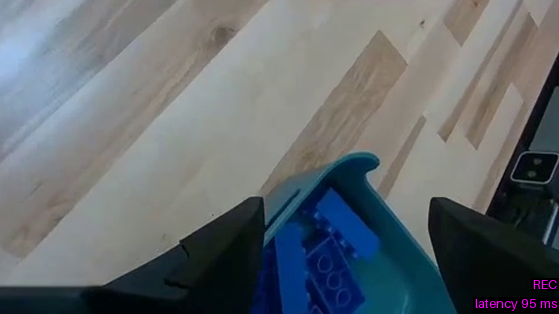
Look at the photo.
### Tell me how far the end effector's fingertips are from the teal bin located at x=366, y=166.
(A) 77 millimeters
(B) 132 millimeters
B

